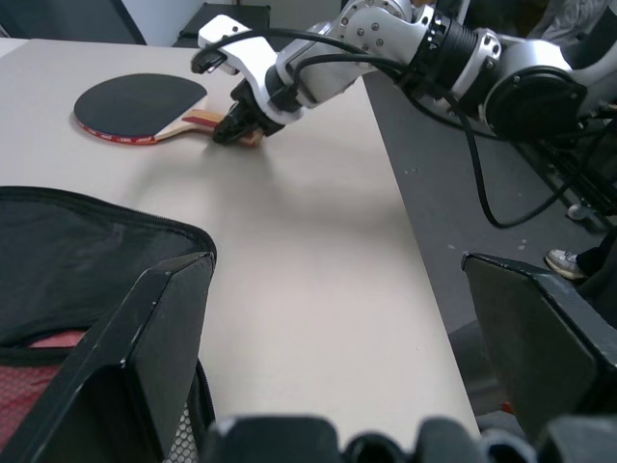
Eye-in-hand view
[request] Next, the distance between pixel (153,147) and pixel (317,184).
1. 19.9 cm 2. 49.7 cm 3. 78.6 cm 4. 31.4 cm
[reply] 1. 19.9 cm
[request] Is pixel (180,149) or pixel (530,296) the nearer one?
1. pixel (180,149) 2. pixel (530,296)
[reply] 2. pixel (530,296)
[request] Find out if pixel (153,147) is farther than 90 cm from the camera
1. No 2. Yes
[reply] 1. No
[request] From this vantage point, how far off is pixel (26,228)?
1. 48.2 cm 2. 31.8 cm
[reply] 2. 31.8 cm
[request] What's the z-distance of pixel (317,184) from the camera?
1. 60.5 cm 2. 26.4 cm 3. 40.0 cm 4. 17.5 cm
[reply] 3. 40.0 cm
[request] Tell me how far it is between pixel (26,228) and pixel (180,149).
1. 71.2 cm 2. 17.7 cm 3. 35.5 cm
[reply] 2. 17.7 cm
[request] Does pixel (236,162) sit beyond the 20 cm mark from the camera?
1. Yes 2. No
[reply] 1. Yes
